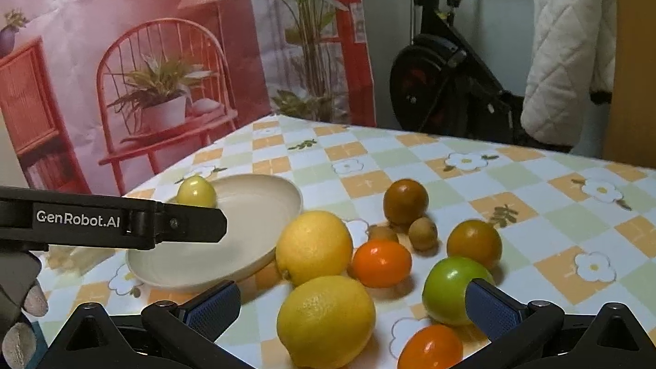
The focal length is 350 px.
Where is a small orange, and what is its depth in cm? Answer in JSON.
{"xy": [380, 264], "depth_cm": 24.9}
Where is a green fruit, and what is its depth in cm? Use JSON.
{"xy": [444, 289], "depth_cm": 20.6}
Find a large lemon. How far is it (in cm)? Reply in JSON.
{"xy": [326, 318], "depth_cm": 18.6}
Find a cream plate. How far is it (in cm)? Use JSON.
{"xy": [257, 204], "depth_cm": 38.0}
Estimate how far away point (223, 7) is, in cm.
84.4
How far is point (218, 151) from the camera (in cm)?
57.3
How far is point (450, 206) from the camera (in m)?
0.34
